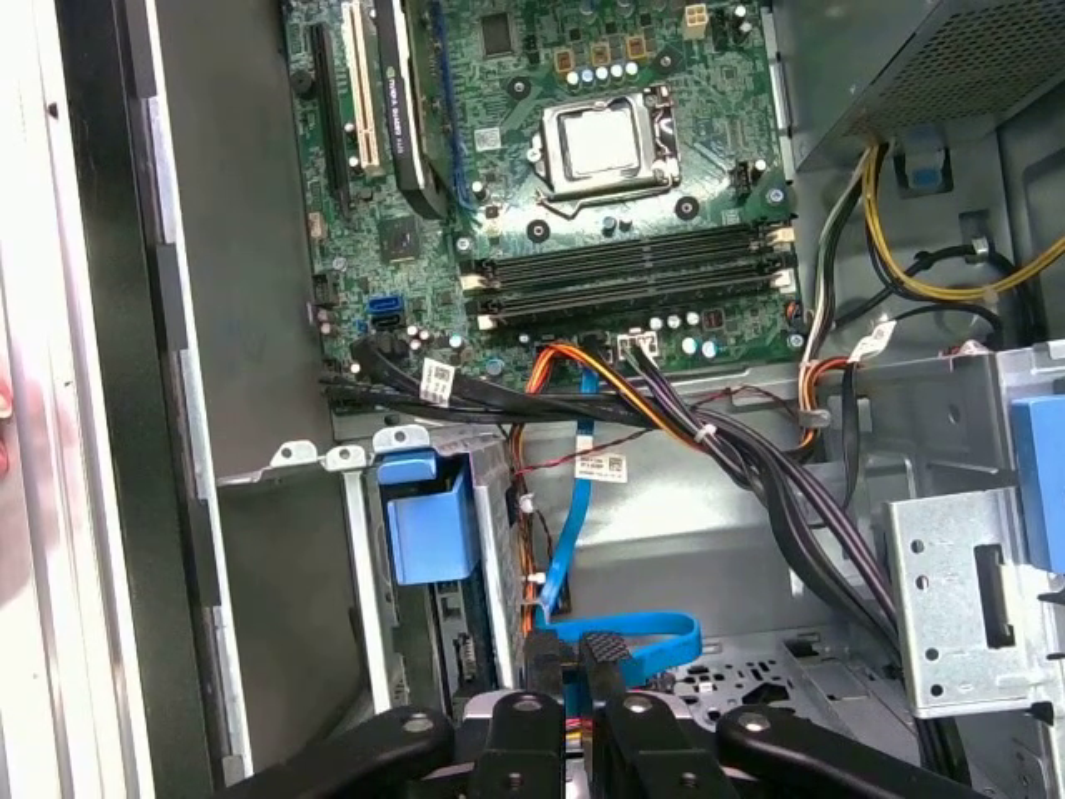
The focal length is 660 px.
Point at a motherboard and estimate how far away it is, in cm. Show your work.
Pixel: (534, 173)
Endpoints: (307, 202), (783, 161)
Span in the image = √((783 − 307)² + (202 − 161)²) = 478 px
Physical span ≈ 24.6 cm
Depth = focal length × physical span / span in the image = 660 × 24.6 / 478 = 34.0 cm
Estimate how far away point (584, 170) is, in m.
0.330
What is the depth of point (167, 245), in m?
0.195
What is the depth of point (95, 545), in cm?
37.9
